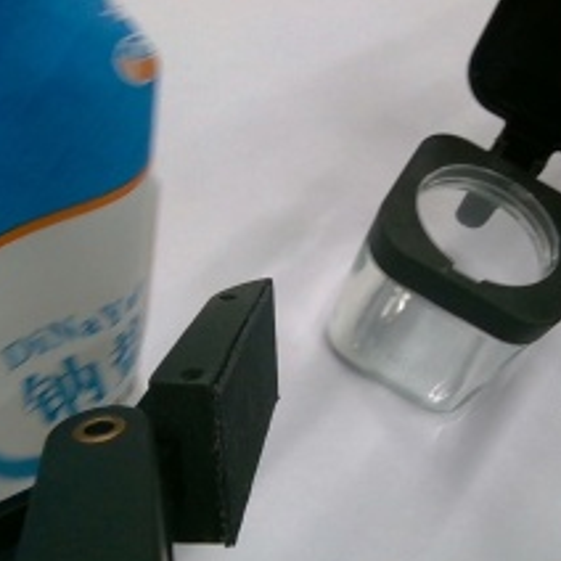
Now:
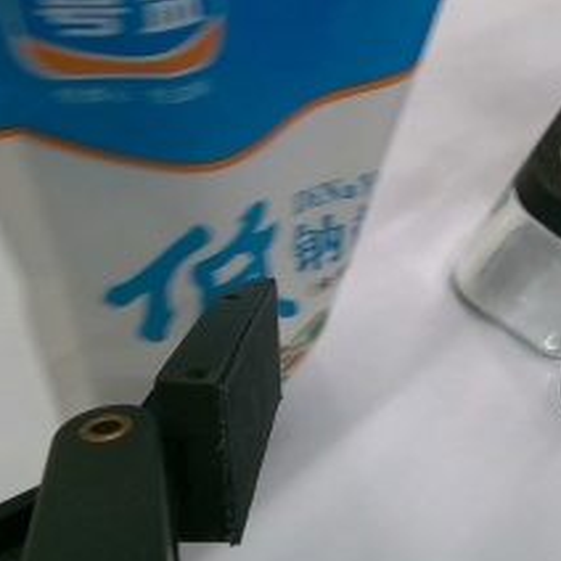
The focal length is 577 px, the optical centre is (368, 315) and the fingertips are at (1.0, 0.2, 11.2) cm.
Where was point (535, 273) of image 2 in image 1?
[412, 324]
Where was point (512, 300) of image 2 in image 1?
[392, 351]
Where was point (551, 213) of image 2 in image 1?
[407, 273]
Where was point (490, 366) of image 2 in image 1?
[372, 427]
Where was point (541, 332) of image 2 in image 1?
[426, 383]
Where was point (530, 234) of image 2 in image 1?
[392, 292]
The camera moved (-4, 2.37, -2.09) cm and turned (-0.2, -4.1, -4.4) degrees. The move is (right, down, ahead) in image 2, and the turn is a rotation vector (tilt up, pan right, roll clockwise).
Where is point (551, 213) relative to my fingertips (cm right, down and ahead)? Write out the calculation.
Same point in image 1: (407, 273)
Lens distortion: small
With the camera's turn undone = (407, 273) rotated by (0.2, 4.1, 4.4) degrees = (452, 275)
Shift in x = 452 - 551 = -99 px
Pixels from centre = 452 - 368 = 84 px
Depth = (focal length * move right - pixels from centre * move ahead) / shift = (577 * (-4) - 84 * (-2.09)) / (-99) = (-2308 - (-175.56)) / (-99) = -2132.44 / (-99) = 21.5 cm
Right of the camera = (x - centre x) * depth / focal length = (551 - 368) * 21.5 / 577 = 6.8 cm
Down from the camera = (y - centre y) * depth / focal length = (213 - 315) * 21.5 / 577 = -3.8 cm
From the fingertips = (right, down, depth) - fingertips = (6.8, -3.8, 21.5) - (1.0, 0.2, 11.2) = (5.8, -4.0, 10.3) cm
Between the fingers? no
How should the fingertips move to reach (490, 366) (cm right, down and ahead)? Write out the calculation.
Same point in image 1: (372, 427)
Lens distortion: small
With the camera's turn undone = (372, 427) rotated by (0.2, 4.1, 4.4) degrees = (405, 427)
Shift in x = 405 - 490 = -85 px
Pixels from centre = 405 - 368 = 37 px
Depth = (focal length * move right - pixels from centre * move ahead) / shift = (577 * (-4) - 37 * (-2.09)) / (-85) = (-2308 - (-77.33)) / (-85) = -2230.67 / (-85) = 26.2 cm
Right of the camera = (x - centre x) * depth / focal length = (490 - 368) * 26.2 / 577 = 5.5 cm
Down from the camera = (y - centre y) * depth / focal length = (366 - 315) * 26.2 / 577 = 2.3 cm
From the fingertips = (right, down, depth) - fingertips = (5.5, 2.3, 26.2) - (1.0, 0.2, 11.2) = (4.5, 2.1, 15.0) cm
Between the fingers? no
